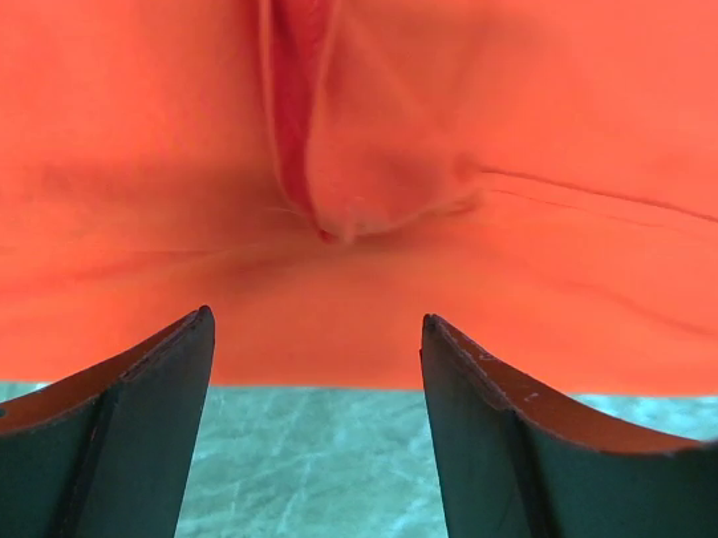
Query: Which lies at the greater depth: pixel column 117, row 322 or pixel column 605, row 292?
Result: Pixel column 605, row 292
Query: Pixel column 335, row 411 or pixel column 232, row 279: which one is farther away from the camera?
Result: Pixel column 335, row 411
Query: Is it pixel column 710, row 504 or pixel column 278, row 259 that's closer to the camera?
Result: Pixel column 710, row 504
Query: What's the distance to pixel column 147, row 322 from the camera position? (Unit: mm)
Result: 191 millimetres
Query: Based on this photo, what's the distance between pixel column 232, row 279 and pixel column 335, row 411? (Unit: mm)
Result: 85 millimetres
